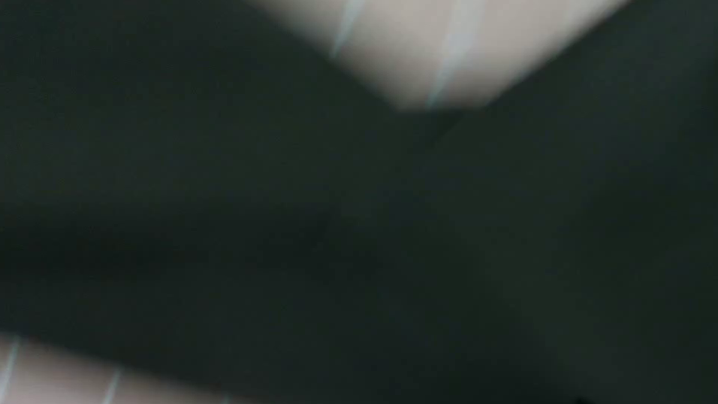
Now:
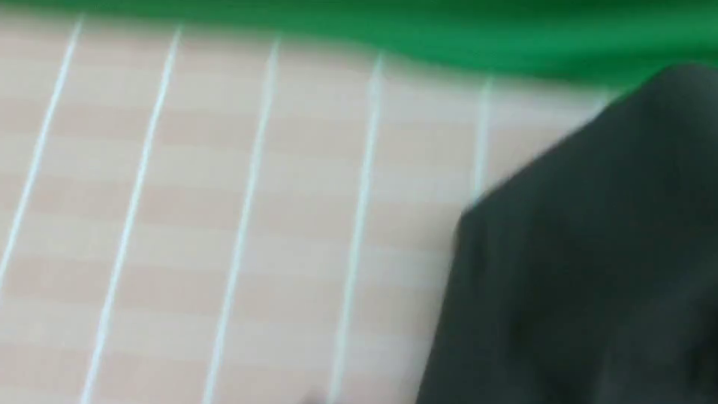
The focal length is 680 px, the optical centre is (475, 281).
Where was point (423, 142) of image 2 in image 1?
out of view
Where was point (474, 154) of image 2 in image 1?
out of view
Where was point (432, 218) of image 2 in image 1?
out of view
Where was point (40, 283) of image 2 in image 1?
out of view
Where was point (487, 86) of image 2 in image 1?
out of view
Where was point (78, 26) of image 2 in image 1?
out of view
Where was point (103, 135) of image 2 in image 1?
out of view
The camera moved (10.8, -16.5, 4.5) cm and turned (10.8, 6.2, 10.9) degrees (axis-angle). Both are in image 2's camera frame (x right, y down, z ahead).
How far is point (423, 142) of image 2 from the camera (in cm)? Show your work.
Same point in image 1: out of view, so can't triangulate
Estimated depth ≈ 28.3 cm
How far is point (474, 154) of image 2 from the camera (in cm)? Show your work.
Same point in image 1: out of view, so can't triangulate
Estimated depth ≈ 28.0 cm
